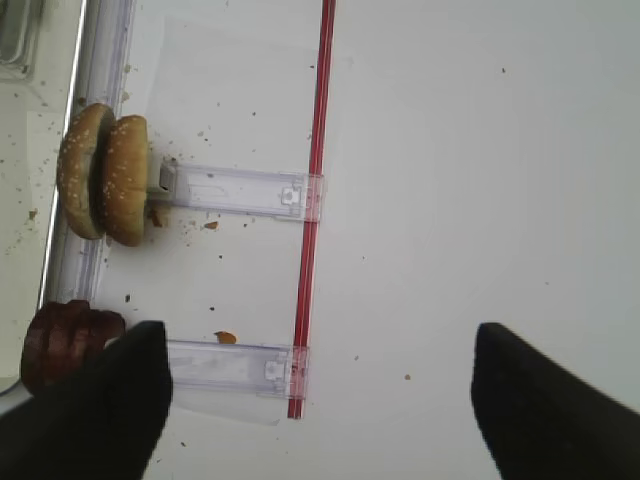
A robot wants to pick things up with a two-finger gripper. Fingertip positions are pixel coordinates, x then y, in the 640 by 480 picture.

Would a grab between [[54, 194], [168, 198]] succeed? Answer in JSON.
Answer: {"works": true}

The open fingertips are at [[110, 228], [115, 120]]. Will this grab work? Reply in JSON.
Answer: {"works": false, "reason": "finger_hits_object"}

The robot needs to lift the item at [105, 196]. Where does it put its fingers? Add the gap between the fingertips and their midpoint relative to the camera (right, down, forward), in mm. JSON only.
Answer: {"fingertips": [[55, 171], [169, 176]], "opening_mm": 72, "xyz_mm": [-136, -33, 319]}

